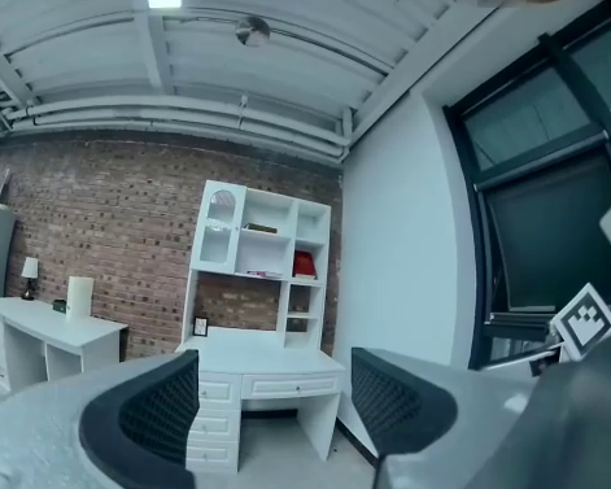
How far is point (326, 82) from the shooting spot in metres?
1.47

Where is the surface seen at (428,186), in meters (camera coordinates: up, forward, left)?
(0.362, 1.110, -0.762)

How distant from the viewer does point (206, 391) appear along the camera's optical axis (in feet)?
2.52

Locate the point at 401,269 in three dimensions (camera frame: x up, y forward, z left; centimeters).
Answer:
(-15.7, 123.5, -63.2)

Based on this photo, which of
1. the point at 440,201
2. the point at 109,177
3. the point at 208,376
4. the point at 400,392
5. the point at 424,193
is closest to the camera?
the point at 400,392

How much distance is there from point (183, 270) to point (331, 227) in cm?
142.7

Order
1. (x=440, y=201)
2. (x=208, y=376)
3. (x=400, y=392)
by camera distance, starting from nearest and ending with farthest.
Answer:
1. (x=400, y=392)
2. (x=208, y=376)
3. (x=440, y=201)

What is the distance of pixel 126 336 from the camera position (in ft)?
3.64

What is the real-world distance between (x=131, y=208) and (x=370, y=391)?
6.478 feet

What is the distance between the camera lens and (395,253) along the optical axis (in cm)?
131.2

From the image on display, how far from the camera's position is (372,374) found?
7.2 cm

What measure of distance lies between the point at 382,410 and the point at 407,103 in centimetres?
186.0

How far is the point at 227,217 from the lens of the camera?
133.7cm

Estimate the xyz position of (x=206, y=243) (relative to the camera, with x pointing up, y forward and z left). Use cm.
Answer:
(1.3, 124.9, 67.6)

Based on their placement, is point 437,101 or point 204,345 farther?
point 437,101

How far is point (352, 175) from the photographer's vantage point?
1.99 meters

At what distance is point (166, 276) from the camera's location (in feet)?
4.39

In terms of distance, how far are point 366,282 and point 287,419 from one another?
4.694ft

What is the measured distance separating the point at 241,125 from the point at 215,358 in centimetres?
178.1

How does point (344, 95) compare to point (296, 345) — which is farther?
point (344, 95)

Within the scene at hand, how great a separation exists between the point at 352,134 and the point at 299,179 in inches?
27.19

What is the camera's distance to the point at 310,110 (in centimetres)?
179.5

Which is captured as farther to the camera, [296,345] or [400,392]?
[296,345]
